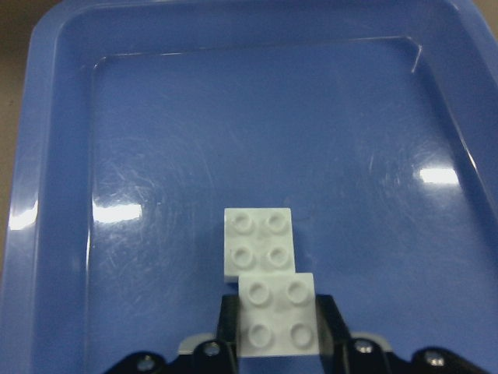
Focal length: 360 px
[request] Could a parallel gripper set to 60 millimeters close around the bottom block at (257, 242)?
[reply] yes
[request] What depth would a depth sensor at the camera report for the top block at (278, 314) (mm)? Digits only.
[reply] 147
[request] The white blocks is how far from the camera (mm)? Digits only.
[reply] 152
